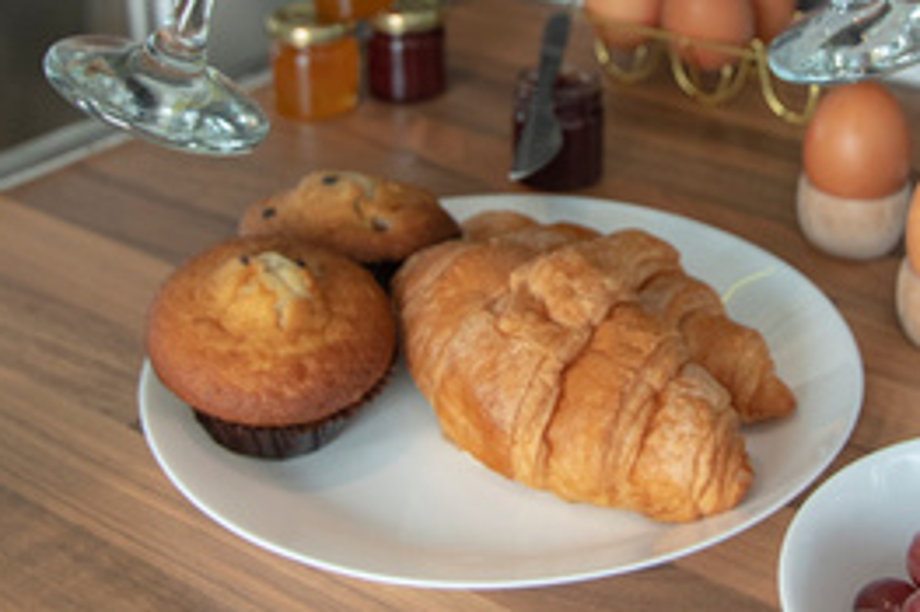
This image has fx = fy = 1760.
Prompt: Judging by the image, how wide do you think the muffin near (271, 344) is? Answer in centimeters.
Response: To fit around the muffin near (271, 344), the fingers should spread 8.2cm.

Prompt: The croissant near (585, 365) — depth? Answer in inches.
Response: From the viewpoint of this photo, the croissant near (585, 365) is 22.0in away.

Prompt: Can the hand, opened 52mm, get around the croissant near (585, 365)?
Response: No.

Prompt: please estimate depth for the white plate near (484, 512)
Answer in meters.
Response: The z-distance from the camera to the white plate near (484, 512) is 0.572m.

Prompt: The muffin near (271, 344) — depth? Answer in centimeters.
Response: The muffin near (271, 344) lies at roughly 57.8cm from the camera.

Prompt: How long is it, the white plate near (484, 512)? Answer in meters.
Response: The length of the white plate near (484, 512) is about 0.220m.

